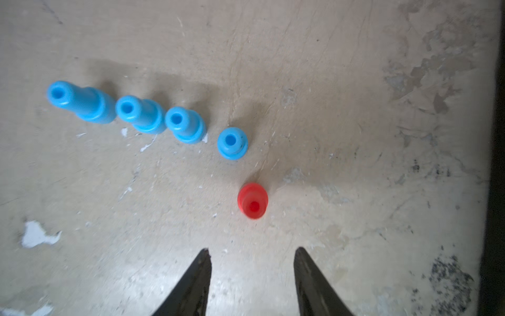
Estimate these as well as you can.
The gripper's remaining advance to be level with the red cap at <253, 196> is 4cm.
